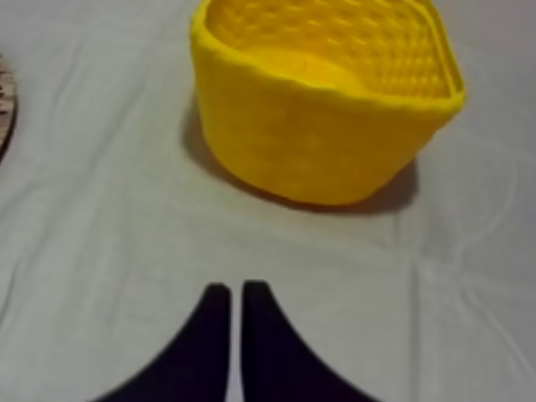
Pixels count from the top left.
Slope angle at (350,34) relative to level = 80 degrees
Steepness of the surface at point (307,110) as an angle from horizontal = 83 degrees
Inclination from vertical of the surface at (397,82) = 15 degrees
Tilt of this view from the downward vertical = 43 degrees
